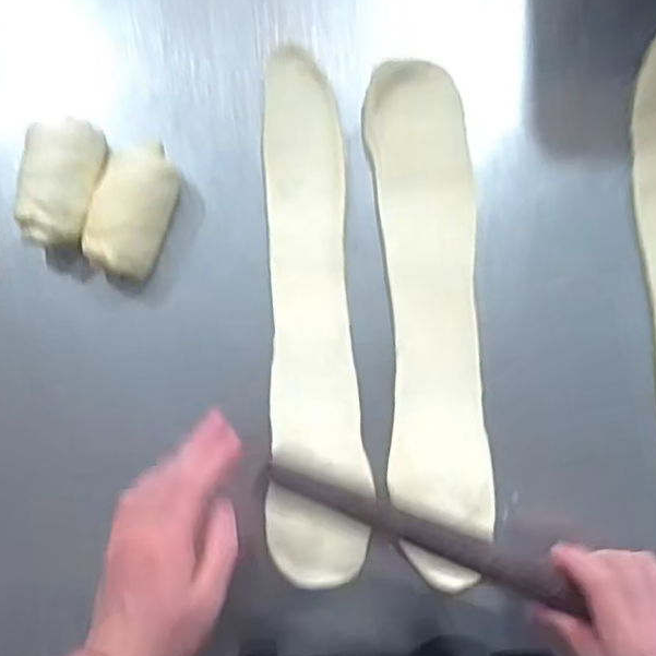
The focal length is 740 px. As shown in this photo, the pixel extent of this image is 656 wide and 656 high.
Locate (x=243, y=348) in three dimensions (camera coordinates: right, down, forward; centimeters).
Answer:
(-6.4, 1.6, 56.0)

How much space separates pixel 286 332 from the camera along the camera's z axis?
56.3 centimetres

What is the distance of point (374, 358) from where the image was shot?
1.848ft

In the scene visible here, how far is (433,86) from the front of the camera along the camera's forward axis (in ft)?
1.924

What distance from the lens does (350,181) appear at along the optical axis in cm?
57.8

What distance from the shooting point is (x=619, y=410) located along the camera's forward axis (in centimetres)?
56.2

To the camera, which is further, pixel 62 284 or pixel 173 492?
pixel 62 284

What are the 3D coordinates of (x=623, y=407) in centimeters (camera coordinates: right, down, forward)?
(22.5, 6.1, 56.2)

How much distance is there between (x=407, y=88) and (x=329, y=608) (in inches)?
16.05

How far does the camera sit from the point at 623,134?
594 mm

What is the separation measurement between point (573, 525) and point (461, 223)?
0.246 meters

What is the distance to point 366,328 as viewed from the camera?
1.857 ft

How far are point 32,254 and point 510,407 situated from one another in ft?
1.273

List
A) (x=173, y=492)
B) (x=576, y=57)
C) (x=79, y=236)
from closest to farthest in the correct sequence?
(x=173, y=492)
(x=79, y=236)
(x=576, y=57)

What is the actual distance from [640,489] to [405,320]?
0.717 feet

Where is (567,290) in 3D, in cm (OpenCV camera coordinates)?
(18.4, -2.8, 57.4)

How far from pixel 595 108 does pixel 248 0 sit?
0.940 ft

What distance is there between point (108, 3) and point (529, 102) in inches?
13.59

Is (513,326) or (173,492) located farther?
(513,326)

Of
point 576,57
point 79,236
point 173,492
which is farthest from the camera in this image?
point 576,57

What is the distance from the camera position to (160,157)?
552mm

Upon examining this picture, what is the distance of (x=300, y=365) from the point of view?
0.561 meters
